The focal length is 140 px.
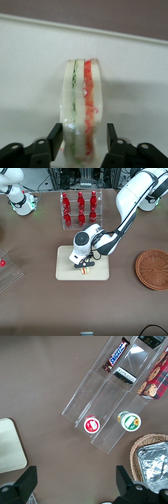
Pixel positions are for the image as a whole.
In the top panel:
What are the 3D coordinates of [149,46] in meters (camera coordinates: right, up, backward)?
(0.102, 0.057, -0.203)

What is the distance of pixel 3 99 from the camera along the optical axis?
231 millimetres

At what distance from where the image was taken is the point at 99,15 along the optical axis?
0.199 m

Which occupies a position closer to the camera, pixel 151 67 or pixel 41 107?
pixel 151 67

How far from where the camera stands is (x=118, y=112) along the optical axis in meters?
0.225

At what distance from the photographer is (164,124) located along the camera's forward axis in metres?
0.225

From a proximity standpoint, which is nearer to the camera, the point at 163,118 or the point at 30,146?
the point at 30,146

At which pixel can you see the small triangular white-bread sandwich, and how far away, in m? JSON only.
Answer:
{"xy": [81, 115], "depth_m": 0.142}

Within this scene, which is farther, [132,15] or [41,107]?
[41,107]

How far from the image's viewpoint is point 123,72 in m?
0.212

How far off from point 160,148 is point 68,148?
7.35 inches

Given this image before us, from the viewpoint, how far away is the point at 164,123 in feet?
0.738

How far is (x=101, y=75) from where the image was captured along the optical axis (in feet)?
0.705

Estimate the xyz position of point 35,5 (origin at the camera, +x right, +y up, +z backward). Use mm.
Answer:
(-68, 113, -202)

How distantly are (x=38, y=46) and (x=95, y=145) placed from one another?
16.3 cm

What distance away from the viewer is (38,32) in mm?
208

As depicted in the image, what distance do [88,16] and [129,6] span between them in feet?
0.202

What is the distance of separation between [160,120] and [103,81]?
0.121m
